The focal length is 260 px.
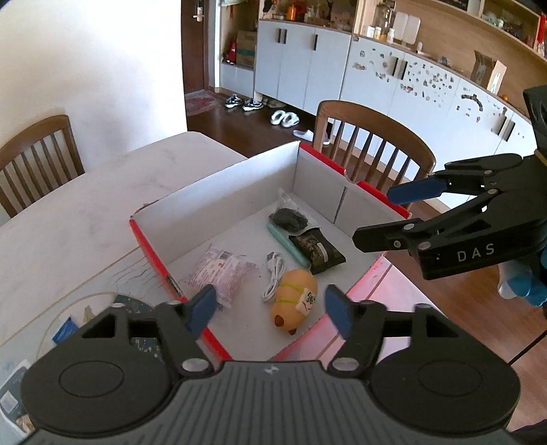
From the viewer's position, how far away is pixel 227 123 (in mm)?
2215

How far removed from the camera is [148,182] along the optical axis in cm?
45.8

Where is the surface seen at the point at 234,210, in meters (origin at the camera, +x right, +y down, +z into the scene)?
(-0.055, -0.028, 0.376)

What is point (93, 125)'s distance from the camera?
882 millimetres

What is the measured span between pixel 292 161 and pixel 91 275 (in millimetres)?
364

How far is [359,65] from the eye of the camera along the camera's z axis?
4.897ft

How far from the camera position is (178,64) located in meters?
1.002

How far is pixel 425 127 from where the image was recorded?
1.415 metres

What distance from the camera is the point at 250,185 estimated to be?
1.222ft

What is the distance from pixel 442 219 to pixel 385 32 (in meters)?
2.055

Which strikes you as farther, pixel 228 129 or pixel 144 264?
pixel 228 129

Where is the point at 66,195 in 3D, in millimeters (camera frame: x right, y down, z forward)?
(-436, -71, 416)

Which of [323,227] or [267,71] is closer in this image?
[323,227]

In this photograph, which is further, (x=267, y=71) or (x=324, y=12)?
(x=267, y=71)

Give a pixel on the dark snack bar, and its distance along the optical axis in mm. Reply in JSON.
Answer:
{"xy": [316, 252], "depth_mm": 340}

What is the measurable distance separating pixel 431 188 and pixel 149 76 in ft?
4.026

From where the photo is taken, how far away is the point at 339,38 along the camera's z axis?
145.3 cm

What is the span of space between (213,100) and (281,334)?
2.811m
